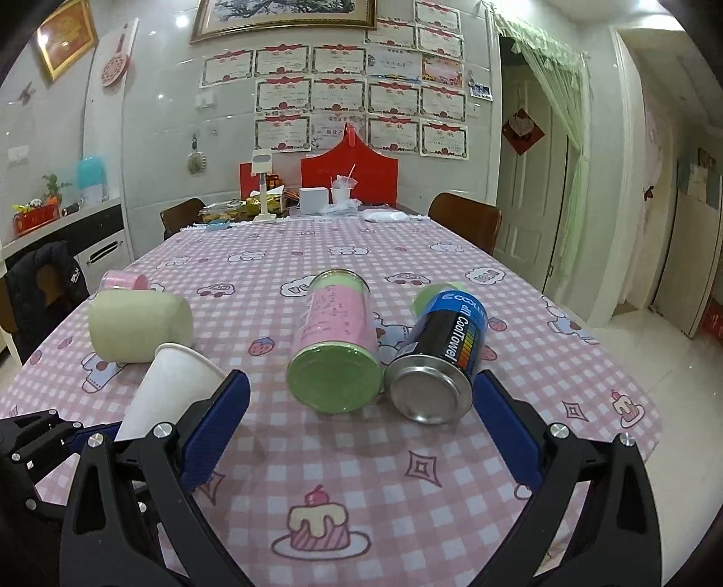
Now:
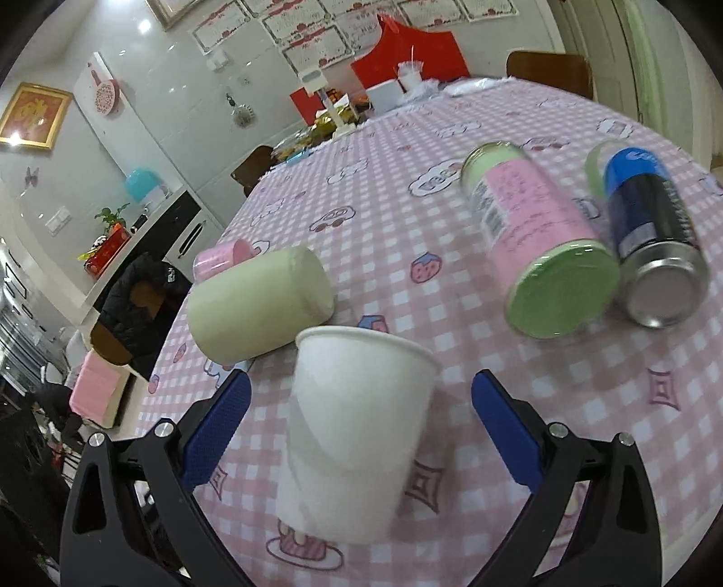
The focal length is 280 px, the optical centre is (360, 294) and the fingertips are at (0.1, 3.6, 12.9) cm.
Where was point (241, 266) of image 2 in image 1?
[137, 291]
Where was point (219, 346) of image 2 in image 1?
[103, 344]
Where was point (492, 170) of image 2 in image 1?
[322, 288]
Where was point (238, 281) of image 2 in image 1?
[132, 301]
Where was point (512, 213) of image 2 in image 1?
[311, 318]
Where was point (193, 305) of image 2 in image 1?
[95, 304]
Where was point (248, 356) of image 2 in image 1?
[121, 360]
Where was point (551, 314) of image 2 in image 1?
[320, 391]
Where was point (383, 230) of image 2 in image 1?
[246, 312]
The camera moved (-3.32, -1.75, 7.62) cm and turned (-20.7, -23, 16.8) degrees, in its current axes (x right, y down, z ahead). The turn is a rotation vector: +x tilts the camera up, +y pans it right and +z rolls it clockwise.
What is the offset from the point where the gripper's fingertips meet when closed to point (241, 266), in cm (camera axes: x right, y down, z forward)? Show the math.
In image 1: (137, 291)
Lens distortion: too large to triangulate
Estimated depth ≈ 19.6 cm
Right of the camera ≈ -8.9 cm
Down from the camera ≈ -2.1 cm
From the fingertips = (right, down, depth) - fingertips = (-8.9, -2.1, 19.6) - (0.1, 3.6, 12.9) = (-9.0, -5.7, 6.7) cm
Between the fingers? no
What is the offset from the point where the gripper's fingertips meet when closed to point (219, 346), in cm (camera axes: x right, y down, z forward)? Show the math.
In image 1: (103, 344)
Lens distortion: too large to triangulate
Estimated depth ≈ 19.0 cm
Right of the camera ≈ -10.6 cm
Down from the camera ≈ 3.9 cm
From the fingertips = (right, down, depth) - fingertips = (-10.6, 3.9, 19.0) - (0.1, 3.6, 12.9) = (-10.7, 0.3, 6.1) cm
Between the fingers? no
